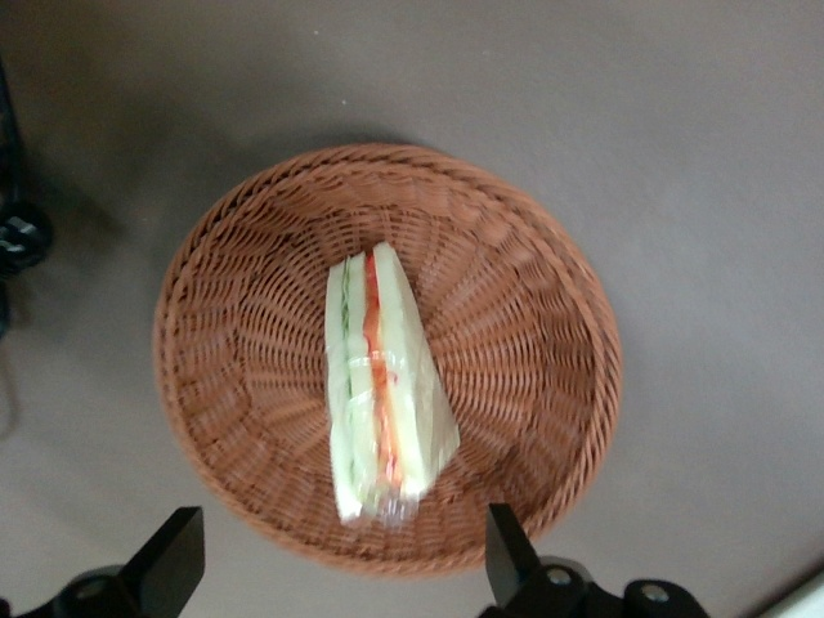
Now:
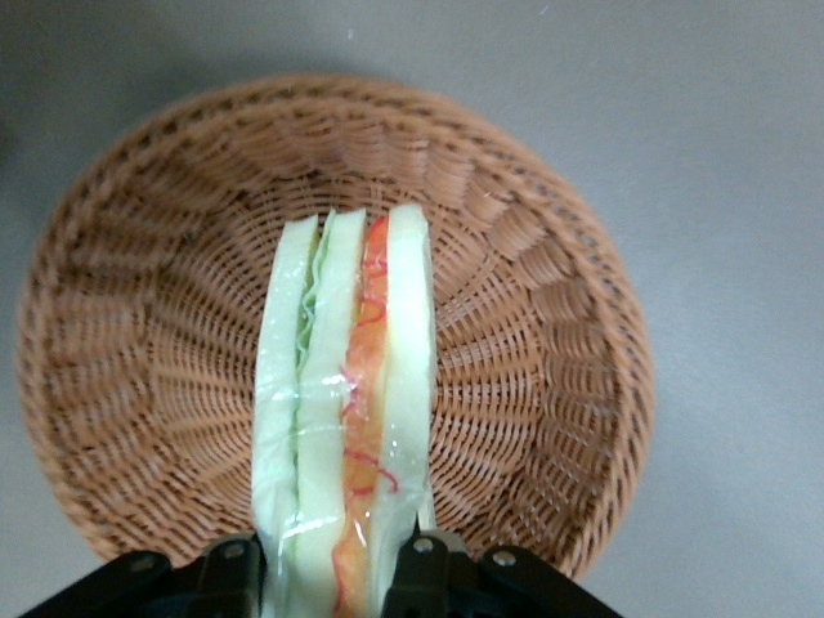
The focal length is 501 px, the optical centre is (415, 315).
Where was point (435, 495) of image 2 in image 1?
[473, 435]
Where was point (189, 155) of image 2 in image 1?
[248, 219]
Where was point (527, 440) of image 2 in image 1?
[538, 383]
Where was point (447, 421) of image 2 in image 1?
[471, 378]
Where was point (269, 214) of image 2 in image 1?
[310, 247]
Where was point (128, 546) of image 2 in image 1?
[256, 505]
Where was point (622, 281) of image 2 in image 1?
[577, 254]
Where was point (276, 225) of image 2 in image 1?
[316, 255]
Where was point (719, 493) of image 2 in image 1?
[706, 401]
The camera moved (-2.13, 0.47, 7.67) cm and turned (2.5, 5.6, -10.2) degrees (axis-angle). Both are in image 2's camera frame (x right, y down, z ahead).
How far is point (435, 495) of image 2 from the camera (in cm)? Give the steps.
In image 1: (473, 435)
Lens distortion: small
With the camera's turn undone = (473, 435) rotated by (-2.5, -5.6, 10.2) degrees = (400, 462)
Disparity in x = 400 - 435 = -35 px
Pixels from centre = 400 - 415 = -15 px
Depth = (focal length · move right - pixels from centre · move ahead) / disparity = (501 · (-2.13) - (-15) · 7.67) / (-35) = (-1067.13 - (-115.05)) / (-35) = -952.08 / (-35) = 27.2 cm
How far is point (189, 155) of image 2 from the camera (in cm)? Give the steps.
In image 1: (248, 219)
Lens distortion: small
With the camera's turn undone = (248, 219) rotated by (-2.5, -5.6, 10.2) degrees = (212, 205)
Disparity in y = 205 - 155 = 50 px
Pixels from centre = 205 - 315 = -110 px
Depth = (focal length · move down - pixels from centre · move ahead) / disparity = (501 · 0.47 - (-110) · 7.67) / 50 = (235.47 - (-843.7)) / 50 = 1079.17 / 50 = 21.6 cm
